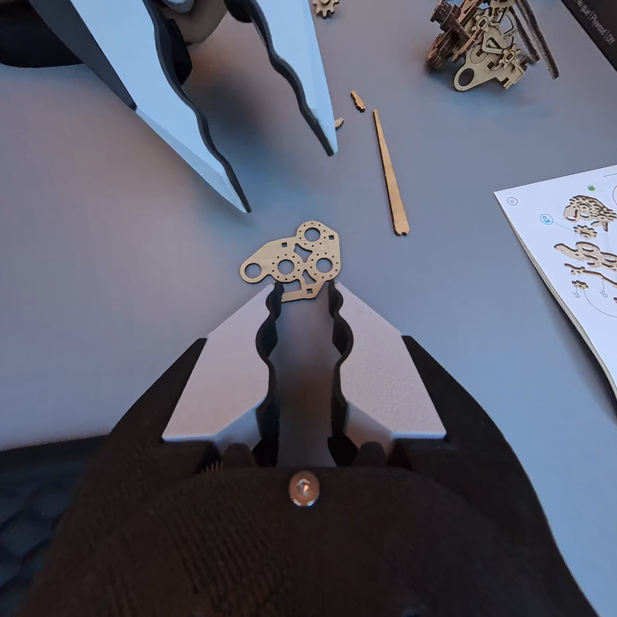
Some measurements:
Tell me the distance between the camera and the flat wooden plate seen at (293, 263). Relative to the camera, the flat wooden plate seen at (293, 263) sits at a depth of 0.16 meters.
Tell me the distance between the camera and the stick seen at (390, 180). Relative to the camera, the stick seen at (390, 180) sits at a depth of 0.17 meters.
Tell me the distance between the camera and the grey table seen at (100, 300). Relative to the camera, the grey table seen at (100, 300) sits at a depth of 0.15 meters.
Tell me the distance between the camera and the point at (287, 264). Relative to the camera, the point at (287, 264) sits at a depth of 0.16 meters.
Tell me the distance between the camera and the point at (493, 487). Relative to the camera, the point at (493, 487) sits at a depth of 0.05 meters.
